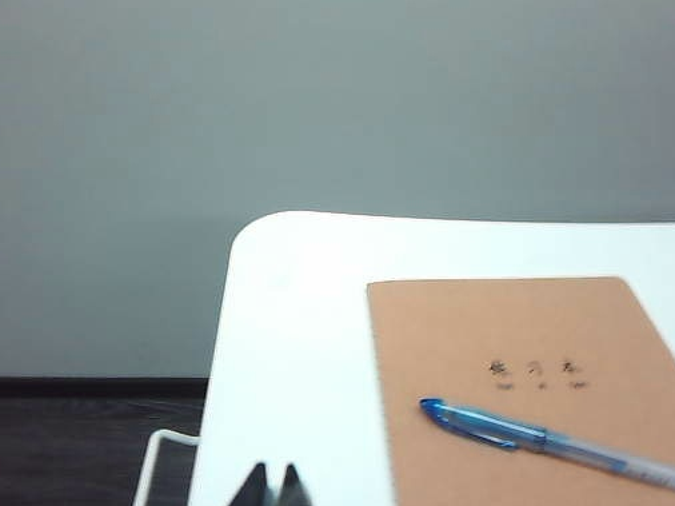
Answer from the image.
Straight-line distance, the pen at x=567, y=447 to the dark floor at x=15, y=470: 1.066 m.
In this photo, of the point at x=248, y=16 and the pen at x=567, y=447, the one closer to the camera is the pen at x=567, y=447.
Going straight from the point at x=580, y=79 to the point at x=248, y=16 covers 0.428 m.
The direct distance between the point at x=555, y=56 and the point at x=356, y=32 works out to 0.252 m.
Of the point at x=331, y=94 and the dark floor at x=15, y=470, the shallower in depth is the point at x=331, y=94.
Checking the point at x=411, y=474 against the point at x=356, y=32, the farther from the camera turns out to be the point at x=356, y=32.
Measured from the camera, the point at x=282, y=164 is 0.864 m away.
